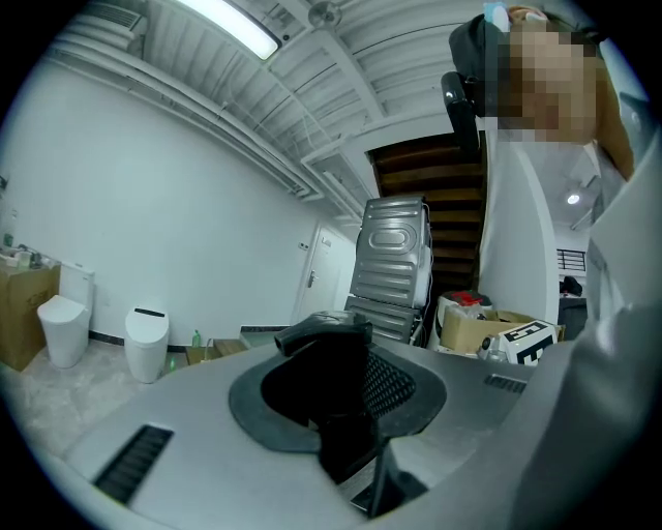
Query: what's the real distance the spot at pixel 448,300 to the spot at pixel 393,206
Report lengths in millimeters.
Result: 1088 mm
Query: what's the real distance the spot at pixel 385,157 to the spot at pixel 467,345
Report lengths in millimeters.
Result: 1930 mm
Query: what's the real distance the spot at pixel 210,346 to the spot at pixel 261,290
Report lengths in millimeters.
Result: 1027 mm
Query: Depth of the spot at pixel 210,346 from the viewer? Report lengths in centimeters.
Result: 153.0 cm
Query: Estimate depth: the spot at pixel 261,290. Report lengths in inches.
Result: 84.7 in
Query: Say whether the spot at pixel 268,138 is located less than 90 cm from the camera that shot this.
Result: no
